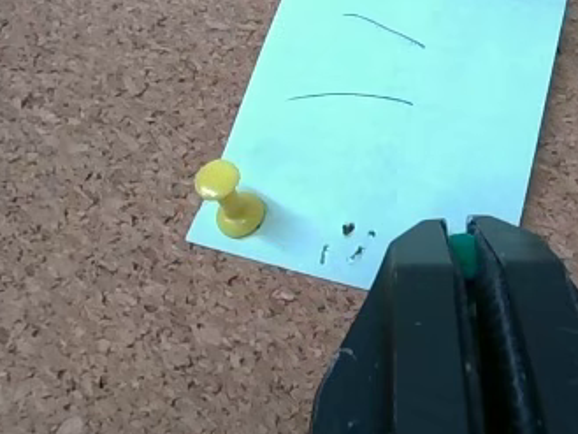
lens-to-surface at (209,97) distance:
12.5cm
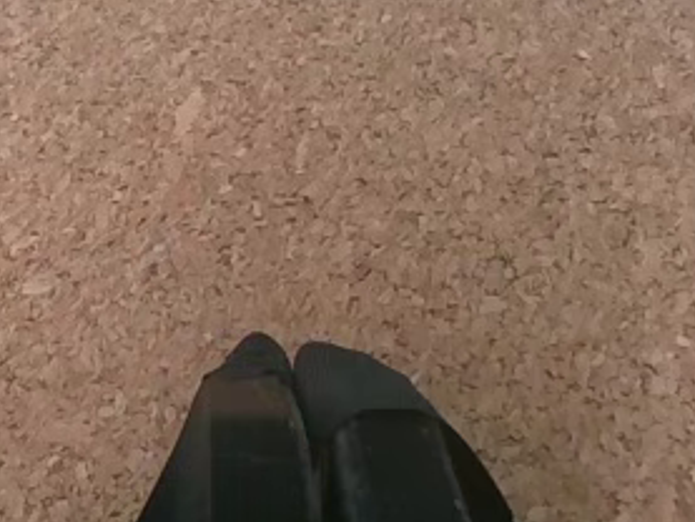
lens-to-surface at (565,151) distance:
12.4cm
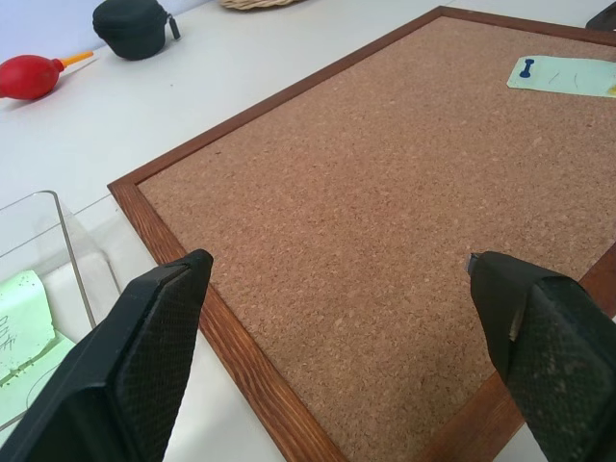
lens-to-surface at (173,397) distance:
7.6cm
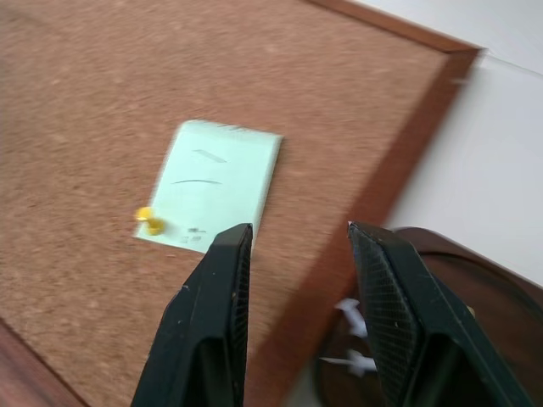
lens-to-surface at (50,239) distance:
14.2cm
